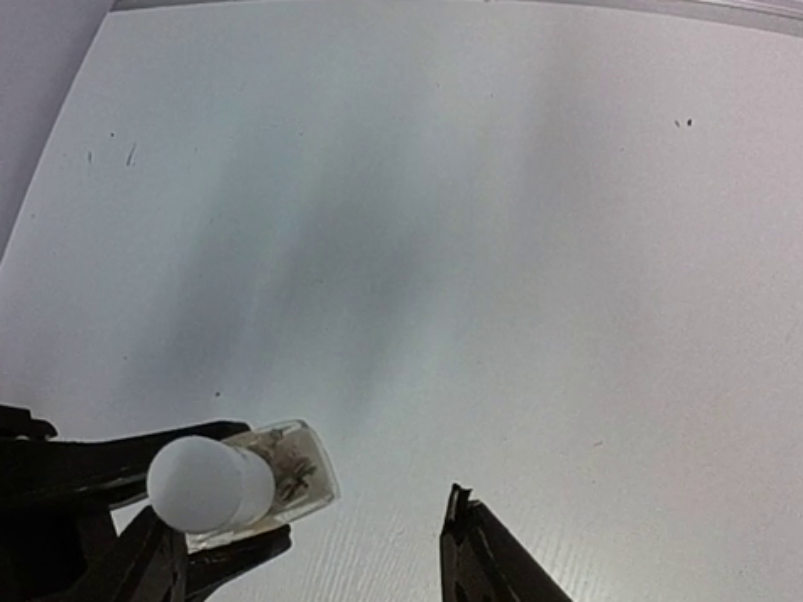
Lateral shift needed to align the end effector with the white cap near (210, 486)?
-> 19 mm to the left
